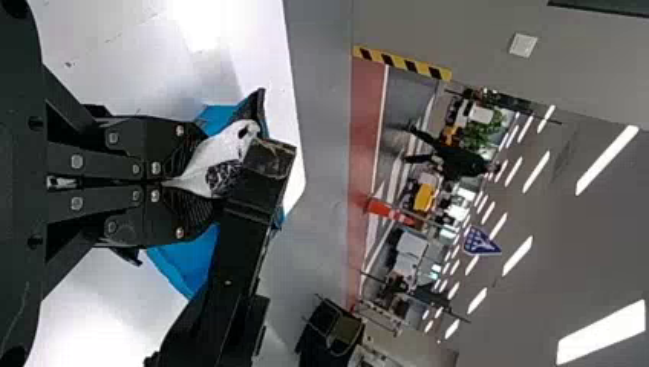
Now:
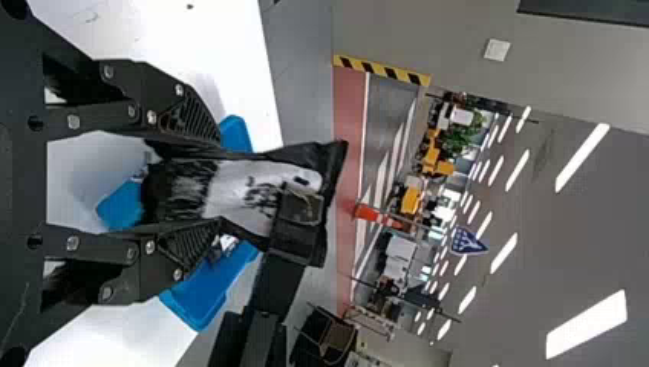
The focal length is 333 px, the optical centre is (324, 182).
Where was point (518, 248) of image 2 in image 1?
[532, 252]
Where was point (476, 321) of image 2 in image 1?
[485, 323]
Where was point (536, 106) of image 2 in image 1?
[559, 105]
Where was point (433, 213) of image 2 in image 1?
[446, 211]
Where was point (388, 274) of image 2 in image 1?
[397, 270]
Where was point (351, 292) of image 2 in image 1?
[360, 287]
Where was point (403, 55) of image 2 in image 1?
[424, 49]
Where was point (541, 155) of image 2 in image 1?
[562, 157]
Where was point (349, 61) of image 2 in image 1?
[369, 53]
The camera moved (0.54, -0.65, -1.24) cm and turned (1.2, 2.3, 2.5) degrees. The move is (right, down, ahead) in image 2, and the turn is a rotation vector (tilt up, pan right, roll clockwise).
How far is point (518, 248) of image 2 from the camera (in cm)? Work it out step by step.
Same point in image 1: (532, 252)
Lens distortion: small
Corrected for the turn = (532, 252) rotated by (-1.2, -2.3, -2.5) degrees = (518, 249)
Disparity in y = 249 − 248 = 1 px, too small to triangulate
Estimated depth ≈ 537.2 cm
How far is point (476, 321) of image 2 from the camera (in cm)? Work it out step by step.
Same point in image 1: (485, 323)
Lens distortion: small
Corrected for the turn = (485, 323) rotated by (-1.2, -2.3, -2.5) degrees = (476, 322)
Disparity in y = 322 − 321 = 1 px, too small to triangulate
Estimated depth ≈ 585.7 cm
